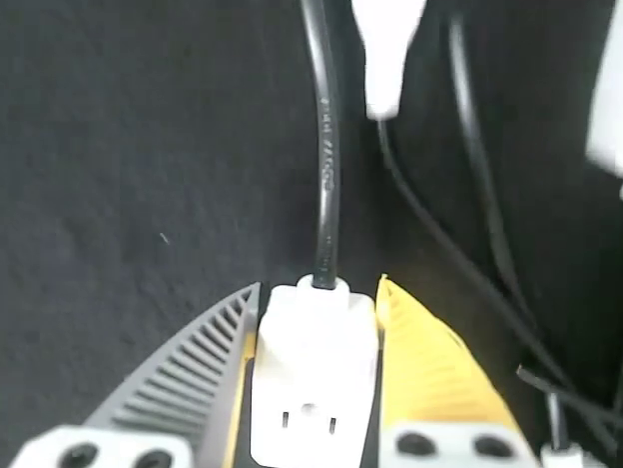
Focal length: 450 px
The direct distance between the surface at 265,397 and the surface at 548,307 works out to 9.1 centimeters.
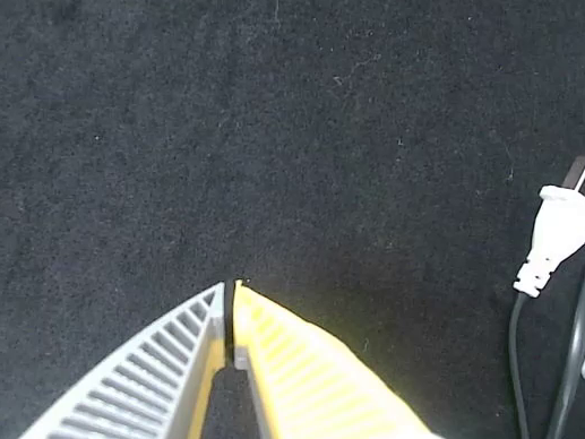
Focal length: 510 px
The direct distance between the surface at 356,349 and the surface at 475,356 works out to 4.2 centimeters.
